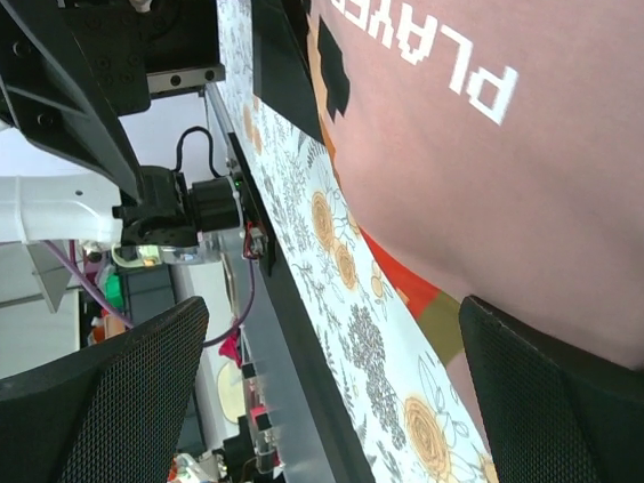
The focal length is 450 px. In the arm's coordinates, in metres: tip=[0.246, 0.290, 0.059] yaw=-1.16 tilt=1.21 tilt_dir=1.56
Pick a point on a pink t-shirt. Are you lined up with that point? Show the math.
Pink t-shirt: at (510, 112)
Where the gripper would land if lowered straight down: (420, 285)
Error right in the image ≈ 0.038 m
Error up in the image ≈ 0.067 m
Image right, in the arm's axes = (cos(yaw), sin(yaw)) = (cos(-1.16), sin(-1.16)) = (0.399, -0.917)
Image up, in the arm's axes = (-sin(yaw), cos(yaw)) = (0.917, 0.399)
Move = error right · image right + error up · image up = 0.038 · (0.399, -0.917) + 0.067 · (0.917, 0.399) = (0.077, -0.008) m
Target = tip + move = (0.246, 0.290) + (0.077, -0.008) = (0.323, 0.282) m
Length of the move = √(0.077² + (-0.008)²) = 0.077 m
Lined up (within 0.02 m)? 0.077 ≥ 0.02, so no
